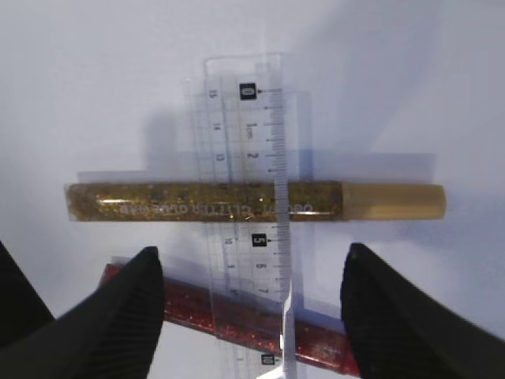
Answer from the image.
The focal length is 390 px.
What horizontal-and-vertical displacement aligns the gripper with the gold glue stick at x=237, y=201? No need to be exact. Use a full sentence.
In the wrist camera view, aligning the jaws with the gold glue stick at x=237, y=201 takes a move of 0 cm to the left and 1 cm up.
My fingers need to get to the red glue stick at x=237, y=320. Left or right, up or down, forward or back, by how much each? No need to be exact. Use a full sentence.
To touch the red glue stick at x=237, y=320, the robot must shift its gripper 0 cm to the left, 4 cm down and 1 cm forward.
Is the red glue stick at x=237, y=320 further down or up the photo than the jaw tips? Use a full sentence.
The red glue stick at x=237, y=320 is further down in the photo.
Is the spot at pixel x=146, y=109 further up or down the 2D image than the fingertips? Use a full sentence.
The spot at pixel x=146, y=109 is further up in the 2D image.
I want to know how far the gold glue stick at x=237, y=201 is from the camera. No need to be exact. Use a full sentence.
From where the picture was taken, the gold glue stick at x=237, y=201 is about 13 cm away.
